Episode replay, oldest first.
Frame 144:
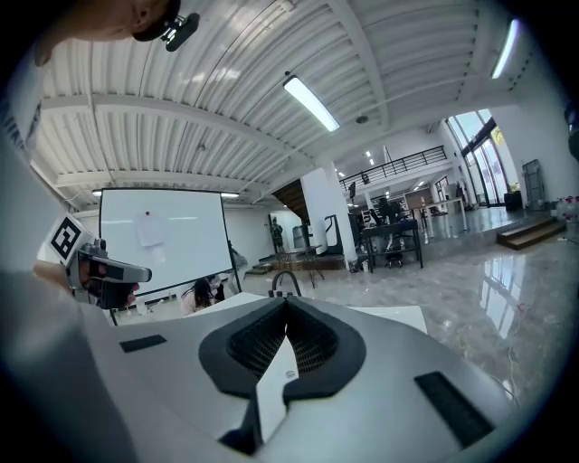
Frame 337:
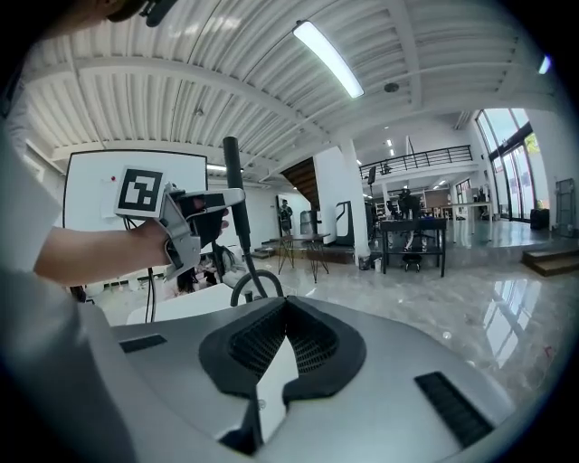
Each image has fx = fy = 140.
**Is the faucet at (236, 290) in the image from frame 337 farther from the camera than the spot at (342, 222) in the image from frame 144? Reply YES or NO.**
NO.

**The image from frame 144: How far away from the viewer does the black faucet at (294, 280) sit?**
0.89m.

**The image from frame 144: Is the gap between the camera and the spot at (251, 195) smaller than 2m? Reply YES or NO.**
NO.

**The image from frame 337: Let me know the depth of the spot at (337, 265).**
2.78m.

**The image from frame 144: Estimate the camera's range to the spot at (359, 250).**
3.04m.

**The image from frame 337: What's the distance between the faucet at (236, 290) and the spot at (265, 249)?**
4.30m.

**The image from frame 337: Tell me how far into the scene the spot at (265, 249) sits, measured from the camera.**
4.64m.

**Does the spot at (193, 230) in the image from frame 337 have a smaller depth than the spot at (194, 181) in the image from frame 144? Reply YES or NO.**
YES.

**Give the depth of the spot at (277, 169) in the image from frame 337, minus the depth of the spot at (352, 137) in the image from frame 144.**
1.32m.

